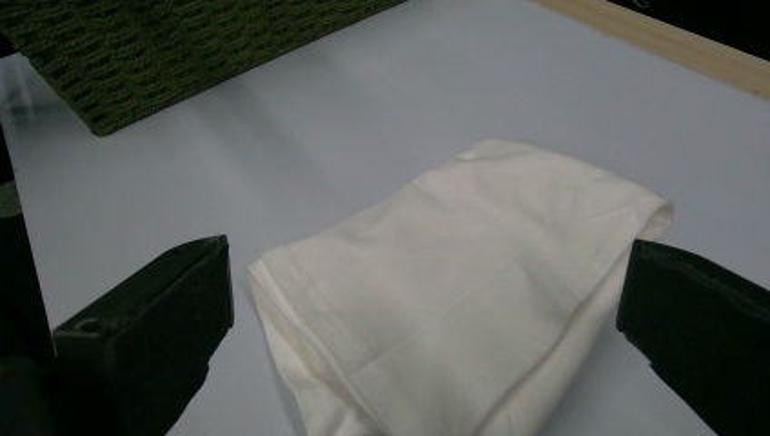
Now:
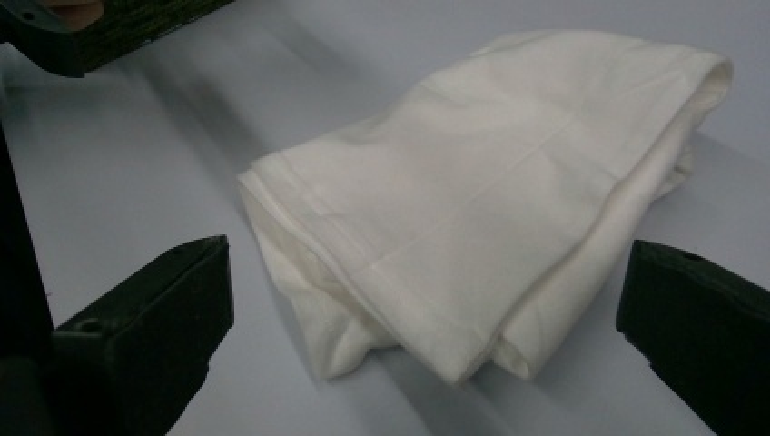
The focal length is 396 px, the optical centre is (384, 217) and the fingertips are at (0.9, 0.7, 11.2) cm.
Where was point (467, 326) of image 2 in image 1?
[449, 429]
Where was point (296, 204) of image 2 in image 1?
[301, 299]
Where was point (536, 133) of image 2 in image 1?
[513, 245]
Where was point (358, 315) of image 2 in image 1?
[354, 409]
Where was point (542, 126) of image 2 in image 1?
[518, 238]
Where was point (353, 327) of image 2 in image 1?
[349, 420]
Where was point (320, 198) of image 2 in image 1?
[322, 295]
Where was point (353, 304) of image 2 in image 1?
[350, 399]
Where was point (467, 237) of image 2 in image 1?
[451, 341]
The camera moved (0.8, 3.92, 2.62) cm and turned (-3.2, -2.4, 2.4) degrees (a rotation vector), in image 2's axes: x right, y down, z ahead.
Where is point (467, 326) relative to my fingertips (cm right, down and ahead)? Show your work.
Same point in image 1: (449, 429)
Lens distortion: small
With the camera's turn undone = (449, 429) rotated by (3.2, 2.4, -2.4) degrees = (472, 400)
Shift in y = 400 − 326 = 74 px
Pixels from centre = 400 − 217 = 183 px
Depth = (focal length × move down − pixels from centre × move ahead) / shift = (396 × 3.92 − 183 × 2.62) / 74 = (1552.32 − 479.46) / 74 = 1072.86 / 74 = 14.5 cm
Right of the camera = (x − centre x) × depth / focal length = (467 − 384) × 14.5 / 396 = 3.0 cm
Down from the camera = (y − centre y) × depth / focal length = (326 − 217) × 14.5 / 396 = 4.0 cm
Offset = (right, down, depth) − fingertips = (3.0, 4.0, 14.5) − (0.9, 0.7, 11.2) = (2.1, 3.3, 3.3) cm
Would the fingertips close on that exact spot? no
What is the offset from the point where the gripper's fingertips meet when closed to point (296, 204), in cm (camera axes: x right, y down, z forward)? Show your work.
Same point in image 1: (301, 299)
Lens distortion: small
With the camera's turn undone = (301, 299) rotated by (3.2, 2.4, -2.4) degrees = (322, 279)
Shift in y = 279 − 204 = 75 px
Pixels from centre = 279 − 217 = 62 px
Depth = (focal length × move down − pixels from centre × move ahead) / shift = (396 × 3.92 − 62 × 2.62) / 75 = (1552.32 − 162.44) / 75 = 1389.88 / 75 = 18.5 cm
Right of the camera = (x − centre x) × depth / focal length = (296 − 384) × 18.5 / 396 = -4.1 cm
Down from the camera = (y − centre y) × depth / focal length = (204 − 217) × 18.5 / 396 = -0.6 cm
Offset = (right, down, depth) − fingertips = (-4.1, -0.6, 18.5) − (0.9, 0.7, 11.2) = (-5.0, -1.3, 7.3) cm
Would the fingertips close on that exact spot? no
